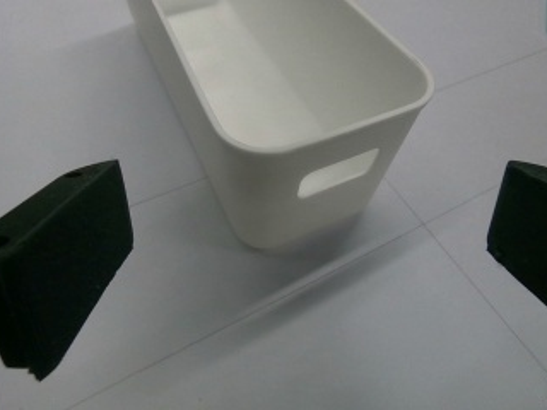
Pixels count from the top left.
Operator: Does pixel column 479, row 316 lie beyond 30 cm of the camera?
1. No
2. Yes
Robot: 1. No
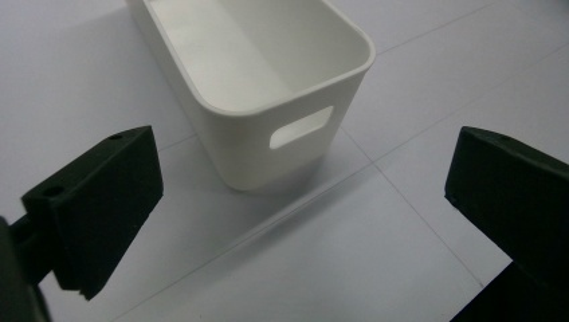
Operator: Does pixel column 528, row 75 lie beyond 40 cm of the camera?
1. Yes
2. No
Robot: 2. No
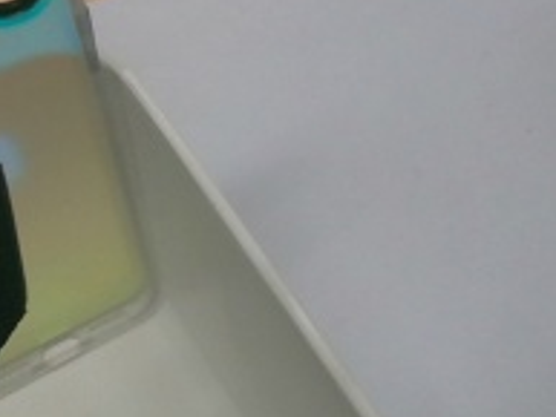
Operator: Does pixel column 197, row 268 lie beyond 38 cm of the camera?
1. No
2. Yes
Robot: 1. No
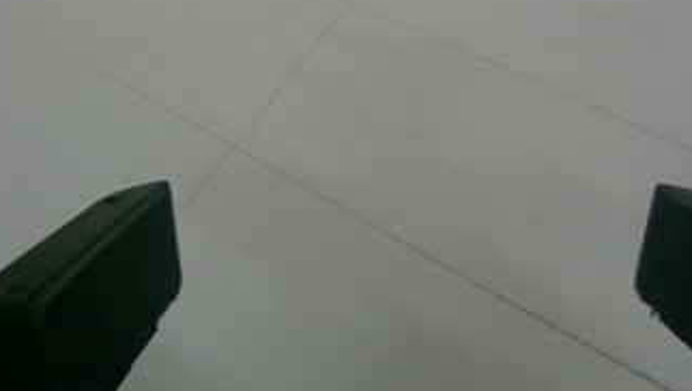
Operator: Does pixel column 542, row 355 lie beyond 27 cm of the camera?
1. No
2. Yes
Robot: 1. No
